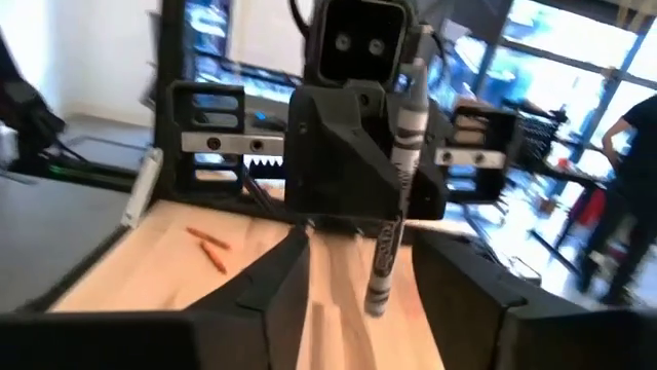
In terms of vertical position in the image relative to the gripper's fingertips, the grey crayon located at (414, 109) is further up.
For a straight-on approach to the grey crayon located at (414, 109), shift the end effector 1.4 cm to the right and 4.1 cm up.
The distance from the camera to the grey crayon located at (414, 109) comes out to 10.6 cm.
